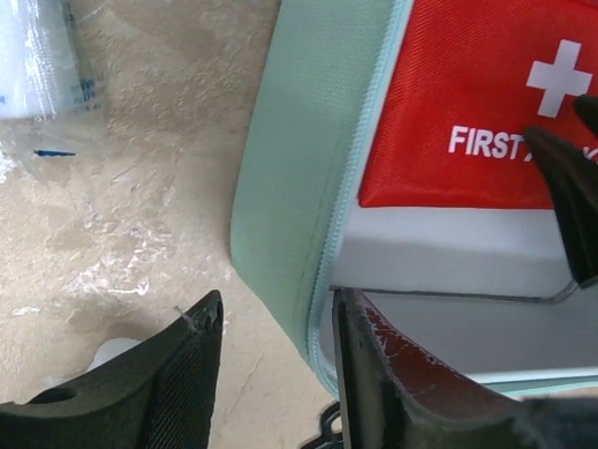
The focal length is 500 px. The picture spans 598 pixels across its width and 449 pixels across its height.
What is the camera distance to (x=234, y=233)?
0.21 m

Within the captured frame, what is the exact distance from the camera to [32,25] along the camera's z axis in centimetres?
14.0

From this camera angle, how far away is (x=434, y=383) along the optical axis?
0.08 metres

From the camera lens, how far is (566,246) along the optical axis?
22.8cm

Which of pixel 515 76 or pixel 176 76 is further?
pixel 515 76

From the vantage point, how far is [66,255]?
0.20 metres

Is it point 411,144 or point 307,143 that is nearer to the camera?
point 307,143

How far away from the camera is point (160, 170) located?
7.86 inches

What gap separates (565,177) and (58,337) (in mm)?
224

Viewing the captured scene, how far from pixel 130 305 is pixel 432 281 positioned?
0.15 meters

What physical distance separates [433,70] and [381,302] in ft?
0.37

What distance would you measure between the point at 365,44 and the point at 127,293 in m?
0.14

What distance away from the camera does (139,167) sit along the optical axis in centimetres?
19.6

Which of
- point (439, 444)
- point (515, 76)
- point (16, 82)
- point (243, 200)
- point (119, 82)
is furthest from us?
point (515, 76)

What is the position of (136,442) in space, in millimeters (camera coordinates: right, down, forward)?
(-23, 31, 72)

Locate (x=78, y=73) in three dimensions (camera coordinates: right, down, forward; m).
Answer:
(-0.068, -0.047, 0.154)

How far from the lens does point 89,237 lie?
19.7 cm
